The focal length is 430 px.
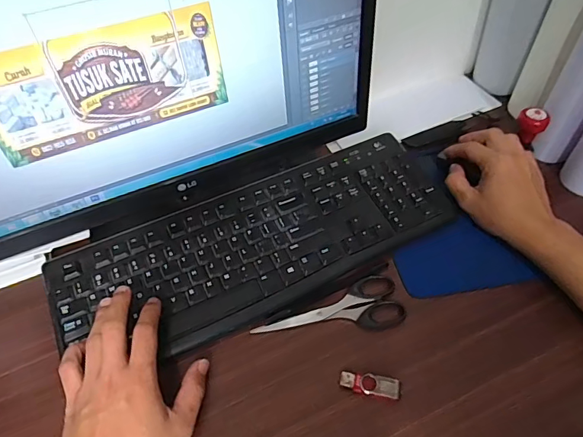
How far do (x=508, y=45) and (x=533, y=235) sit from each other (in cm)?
32.0

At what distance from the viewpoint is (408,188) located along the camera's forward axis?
518 mm

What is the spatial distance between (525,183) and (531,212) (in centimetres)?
3.2

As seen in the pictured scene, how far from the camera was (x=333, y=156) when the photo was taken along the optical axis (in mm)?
547

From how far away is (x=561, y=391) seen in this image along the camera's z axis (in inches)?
15.85

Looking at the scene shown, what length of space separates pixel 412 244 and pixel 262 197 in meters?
0.178

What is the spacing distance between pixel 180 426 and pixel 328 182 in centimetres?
30.2

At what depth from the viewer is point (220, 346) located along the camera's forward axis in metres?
0.425

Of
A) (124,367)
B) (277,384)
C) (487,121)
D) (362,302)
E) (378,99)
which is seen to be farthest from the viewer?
(378,99)

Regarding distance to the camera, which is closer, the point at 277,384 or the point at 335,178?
the point at 277,384

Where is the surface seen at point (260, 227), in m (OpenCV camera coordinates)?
(-0.034, 0.010, 0.481)

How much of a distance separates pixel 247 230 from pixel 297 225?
5.5cm

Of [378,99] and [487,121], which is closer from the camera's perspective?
[487,121]

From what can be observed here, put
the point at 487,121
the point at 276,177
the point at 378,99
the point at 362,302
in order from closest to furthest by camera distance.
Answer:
the point at 362,302
the point at 276,177
the point at 487,121
the point at 378,99

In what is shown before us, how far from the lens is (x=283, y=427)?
0.375 meters

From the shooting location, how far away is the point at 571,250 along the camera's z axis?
17.07 inches

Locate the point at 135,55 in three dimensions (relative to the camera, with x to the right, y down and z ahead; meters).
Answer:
(-0.124, -0.130, 0.343)

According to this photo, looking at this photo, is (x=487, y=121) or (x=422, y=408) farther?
(x=487, y=121)

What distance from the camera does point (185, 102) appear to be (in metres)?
0.388

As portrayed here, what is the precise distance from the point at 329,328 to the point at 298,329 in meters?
0.031

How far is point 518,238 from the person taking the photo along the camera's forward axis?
0.461 metres

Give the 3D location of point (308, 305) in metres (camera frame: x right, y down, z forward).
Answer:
(0.018, 0.090, 0.445)

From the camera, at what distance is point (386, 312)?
0.438 meters
